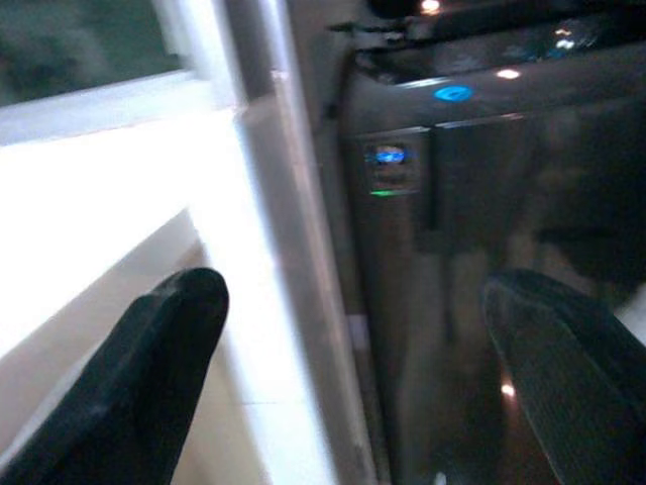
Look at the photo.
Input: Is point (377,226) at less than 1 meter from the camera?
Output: Yes.
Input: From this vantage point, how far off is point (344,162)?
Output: Roughly 0.442 meters.
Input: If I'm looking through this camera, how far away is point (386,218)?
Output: Roughly 0.463 meters.
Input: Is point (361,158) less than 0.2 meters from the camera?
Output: No.
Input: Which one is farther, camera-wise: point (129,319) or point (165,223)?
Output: Point (165,223).
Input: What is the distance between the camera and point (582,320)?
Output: Roughly 0.070 meters.
